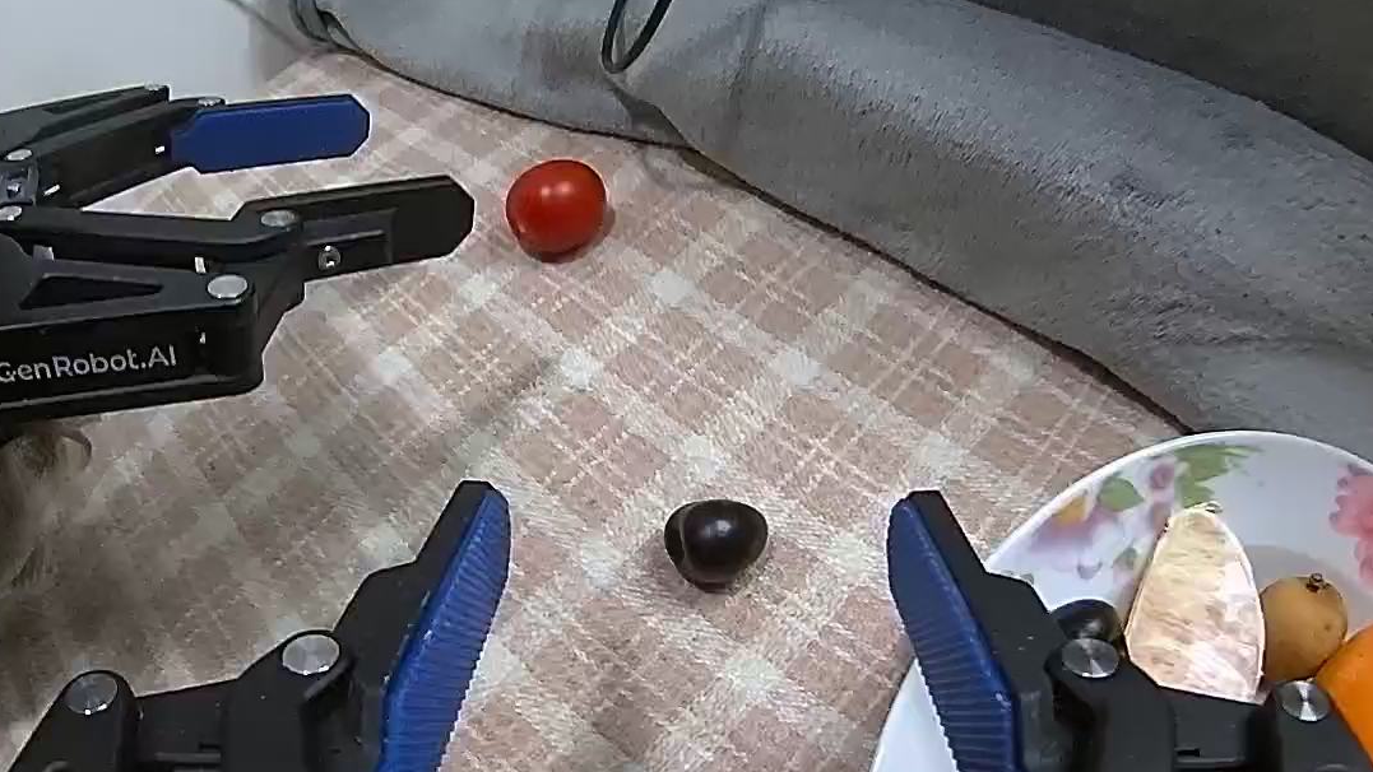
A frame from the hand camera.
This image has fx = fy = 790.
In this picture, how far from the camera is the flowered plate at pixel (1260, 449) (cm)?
15.2 cm
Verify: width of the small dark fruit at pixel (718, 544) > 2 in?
nope
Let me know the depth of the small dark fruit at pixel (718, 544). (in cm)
17.7 cm
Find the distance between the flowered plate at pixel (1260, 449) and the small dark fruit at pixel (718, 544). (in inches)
5.3 in
